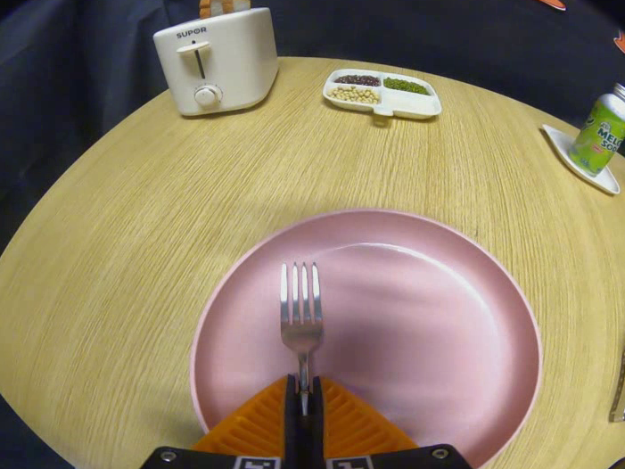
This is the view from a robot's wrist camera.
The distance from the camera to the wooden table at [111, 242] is 22cm.
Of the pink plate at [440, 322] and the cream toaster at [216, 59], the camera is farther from the cream toaster.
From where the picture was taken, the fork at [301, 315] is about 17cm away.
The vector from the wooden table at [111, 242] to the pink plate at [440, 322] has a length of 28cm.
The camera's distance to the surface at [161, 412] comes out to 14cm.
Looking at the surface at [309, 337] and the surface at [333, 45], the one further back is the surface at [333, 45].
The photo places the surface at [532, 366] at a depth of 12cm.
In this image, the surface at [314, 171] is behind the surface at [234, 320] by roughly 10cm.
